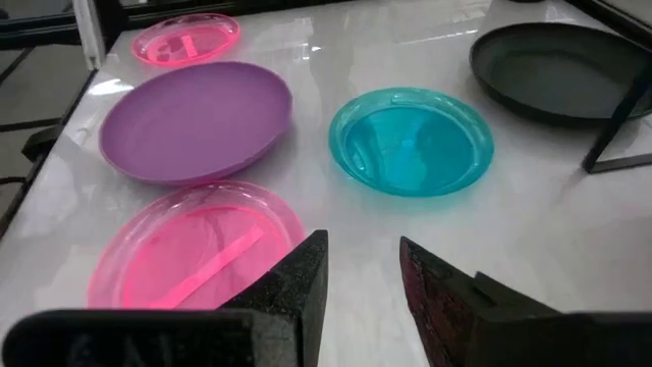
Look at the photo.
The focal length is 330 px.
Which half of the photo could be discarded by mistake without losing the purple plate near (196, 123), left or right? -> right
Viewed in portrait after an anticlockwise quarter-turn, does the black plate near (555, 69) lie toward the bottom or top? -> top
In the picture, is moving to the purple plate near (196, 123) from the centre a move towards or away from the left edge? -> towards
